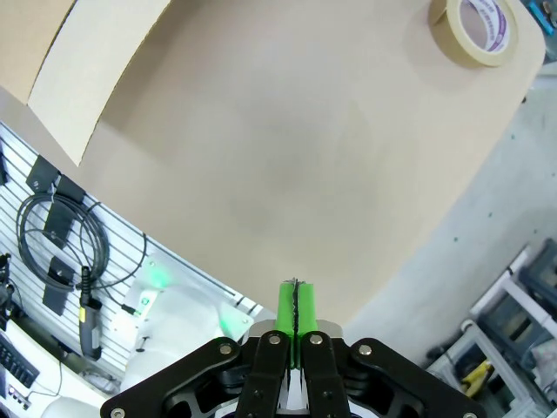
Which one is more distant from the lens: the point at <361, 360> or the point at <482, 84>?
point at <482, 84>
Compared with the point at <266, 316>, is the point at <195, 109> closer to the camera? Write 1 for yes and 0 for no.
1
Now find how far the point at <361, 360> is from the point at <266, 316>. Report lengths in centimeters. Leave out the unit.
53.3
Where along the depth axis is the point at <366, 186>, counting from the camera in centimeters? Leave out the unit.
37.5
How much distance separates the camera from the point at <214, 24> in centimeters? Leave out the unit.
30.8
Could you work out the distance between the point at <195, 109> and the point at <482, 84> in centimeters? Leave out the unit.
36.9
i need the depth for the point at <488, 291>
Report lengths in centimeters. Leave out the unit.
140.0
